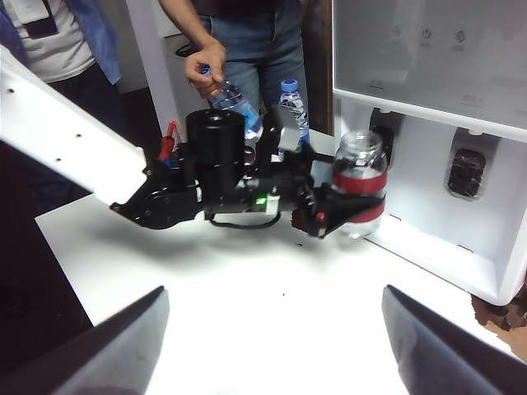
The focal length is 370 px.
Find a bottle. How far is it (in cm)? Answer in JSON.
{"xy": [361, 164], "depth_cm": 41.0}
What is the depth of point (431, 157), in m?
0.448
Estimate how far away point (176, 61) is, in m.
1.894
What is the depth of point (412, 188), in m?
0.504
